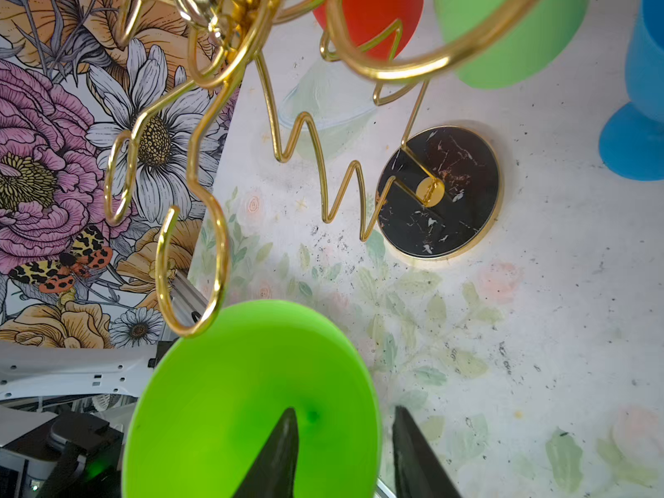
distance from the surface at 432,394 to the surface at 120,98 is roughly 74.0 cm
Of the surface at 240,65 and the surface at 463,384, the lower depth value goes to the surface at 240,65.
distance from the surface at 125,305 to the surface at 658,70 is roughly 90.3 cm
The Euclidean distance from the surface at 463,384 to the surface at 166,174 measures 72.2 cm.
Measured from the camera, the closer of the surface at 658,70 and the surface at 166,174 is the surface at 658,70.
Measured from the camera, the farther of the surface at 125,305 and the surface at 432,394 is the surface at 125,305.
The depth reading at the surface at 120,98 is 58.4 cm.
